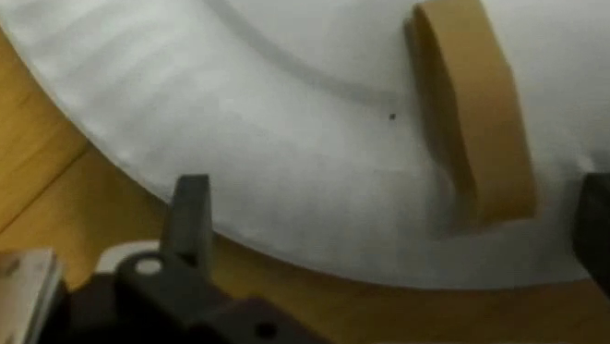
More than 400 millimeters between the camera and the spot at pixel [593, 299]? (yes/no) no
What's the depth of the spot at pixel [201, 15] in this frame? 165 millimeters
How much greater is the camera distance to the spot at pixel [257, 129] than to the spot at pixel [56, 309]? 62 millimeters
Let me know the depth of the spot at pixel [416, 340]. 203 millimeters
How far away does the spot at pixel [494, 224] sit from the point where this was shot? 165 millimeters
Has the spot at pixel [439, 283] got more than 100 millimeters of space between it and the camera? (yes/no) yes
